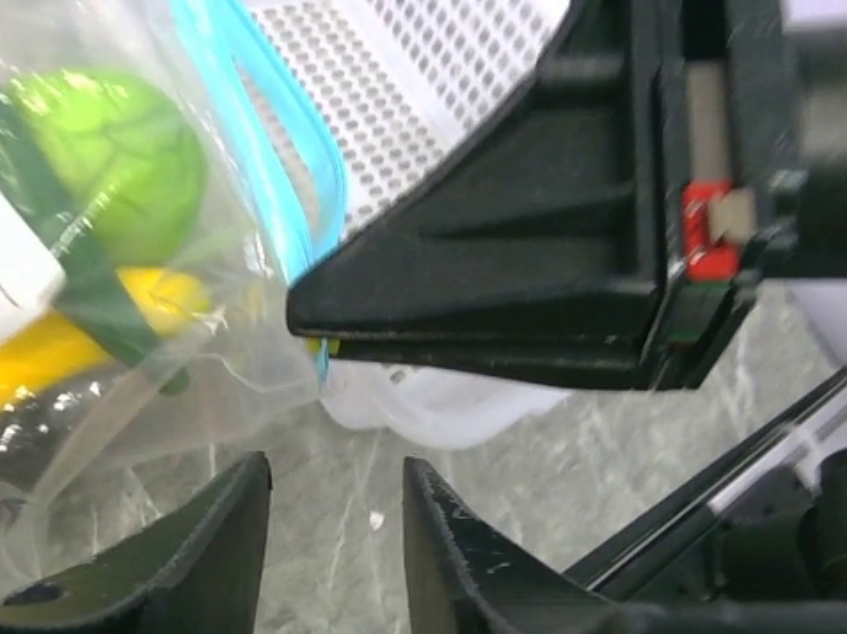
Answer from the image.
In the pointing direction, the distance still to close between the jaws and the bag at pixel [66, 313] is 4.9 cm.
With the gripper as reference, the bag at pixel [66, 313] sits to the left.
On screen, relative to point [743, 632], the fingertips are higher.
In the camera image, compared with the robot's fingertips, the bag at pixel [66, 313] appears higher.
